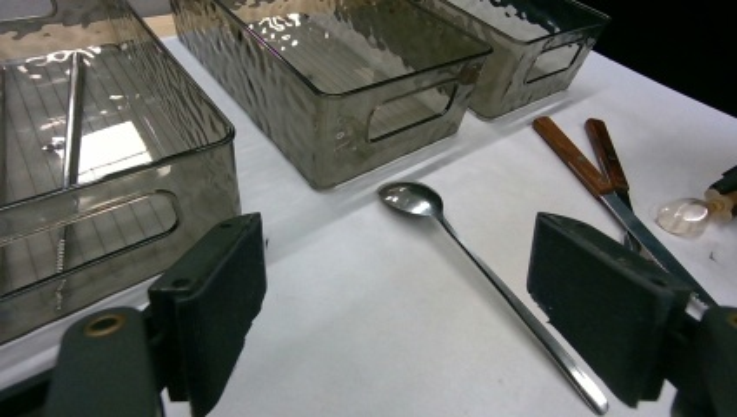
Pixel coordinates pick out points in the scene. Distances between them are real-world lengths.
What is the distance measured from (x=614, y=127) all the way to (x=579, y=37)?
9.8cm

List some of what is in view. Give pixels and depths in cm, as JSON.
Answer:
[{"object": "long metal spoon", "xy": [470, 252], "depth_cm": 23.8}]

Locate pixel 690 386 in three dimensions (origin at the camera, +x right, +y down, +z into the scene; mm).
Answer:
(52, 29, 60)

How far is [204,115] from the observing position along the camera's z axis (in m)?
0.197

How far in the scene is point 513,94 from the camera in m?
0.344

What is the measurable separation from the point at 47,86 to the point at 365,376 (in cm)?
32.3

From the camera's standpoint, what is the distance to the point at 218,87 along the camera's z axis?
32.5cm

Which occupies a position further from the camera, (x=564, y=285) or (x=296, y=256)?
(x=296, y=256)

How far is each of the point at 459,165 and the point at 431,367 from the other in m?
0.165

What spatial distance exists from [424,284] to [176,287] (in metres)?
0.175

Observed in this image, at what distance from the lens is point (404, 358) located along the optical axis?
0.191 meters

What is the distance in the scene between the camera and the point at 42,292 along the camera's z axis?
16.1 centimetres

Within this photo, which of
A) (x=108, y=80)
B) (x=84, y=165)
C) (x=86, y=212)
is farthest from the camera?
(x=108, y=80)

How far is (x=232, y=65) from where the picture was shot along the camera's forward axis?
286 mm

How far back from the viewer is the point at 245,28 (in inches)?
9.58

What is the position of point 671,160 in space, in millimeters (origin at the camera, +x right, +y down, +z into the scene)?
(288, -45, 351)

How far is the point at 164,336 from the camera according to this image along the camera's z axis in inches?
2.51

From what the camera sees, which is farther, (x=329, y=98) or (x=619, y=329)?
(x=329, y=98)
